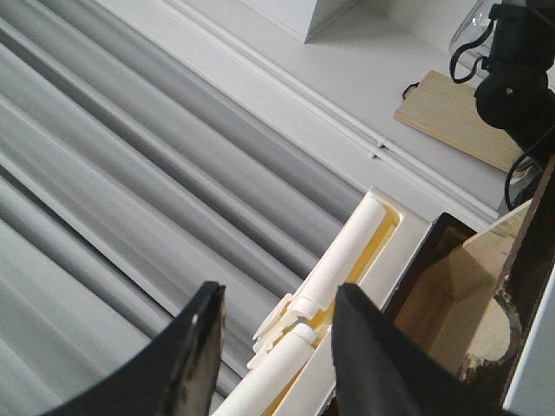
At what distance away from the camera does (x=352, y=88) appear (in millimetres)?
1280

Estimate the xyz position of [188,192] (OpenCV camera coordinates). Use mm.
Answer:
(-208, 5, 995)

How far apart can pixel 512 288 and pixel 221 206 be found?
32.50 inches

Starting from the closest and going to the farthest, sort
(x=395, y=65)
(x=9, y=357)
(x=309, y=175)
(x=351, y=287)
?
(x=351, y=287) < (x=9, y=357) < (x=309, y=175) < (x=395, y=65)

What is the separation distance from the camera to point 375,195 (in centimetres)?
44.8

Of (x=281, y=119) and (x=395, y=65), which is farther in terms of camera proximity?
(x=395, y=65)

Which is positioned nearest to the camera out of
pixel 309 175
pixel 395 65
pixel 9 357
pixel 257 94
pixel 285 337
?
pixel 285 337

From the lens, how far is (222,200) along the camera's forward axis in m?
1.016

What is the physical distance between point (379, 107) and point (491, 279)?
0.895 metres

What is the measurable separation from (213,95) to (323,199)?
1.373 feet

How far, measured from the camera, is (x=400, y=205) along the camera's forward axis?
1.460 feet

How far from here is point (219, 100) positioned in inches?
46.25

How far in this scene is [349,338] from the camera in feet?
0.317

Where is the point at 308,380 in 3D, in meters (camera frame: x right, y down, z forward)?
(0.024, 0.150, 0.340)

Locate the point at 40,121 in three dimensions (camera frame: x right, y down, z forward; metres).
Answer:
(-0.568, -0.165, 1.030)

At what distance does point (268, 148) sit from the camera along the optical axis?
112.9 centimetres

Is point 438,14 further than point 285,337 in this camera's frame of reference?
Yes

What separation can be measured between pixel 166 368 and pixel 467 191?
120.8cm

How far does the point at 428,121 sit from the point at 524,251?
1.059m

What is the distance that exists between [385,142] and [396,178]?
0.111m

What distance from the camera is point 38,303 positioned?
0.806 metres

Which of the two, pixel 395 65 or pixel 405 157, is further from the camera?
pixel 395 65

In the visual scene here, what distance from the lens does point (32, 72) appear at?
107.7 cm
